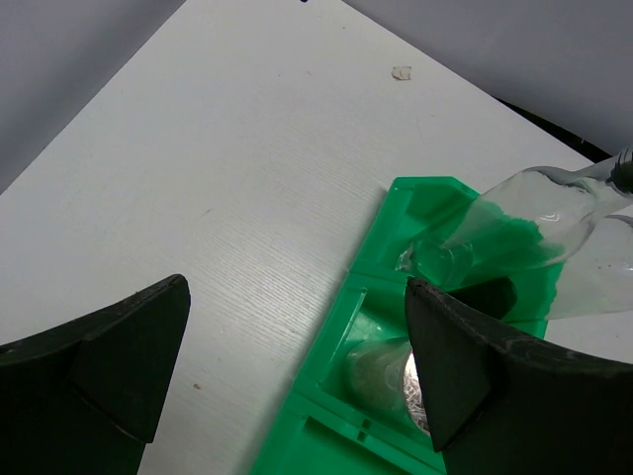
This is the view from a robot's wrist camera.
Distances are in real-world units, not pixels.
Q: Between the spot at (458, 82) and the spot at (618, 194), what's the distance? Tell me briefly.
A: I'd say 35.8 centimetres.
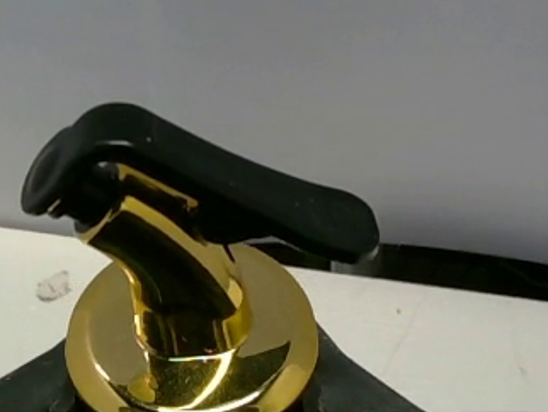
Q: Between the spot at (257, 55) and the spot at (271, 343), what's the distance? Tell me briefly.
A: I'd say 35.5 centimetres.
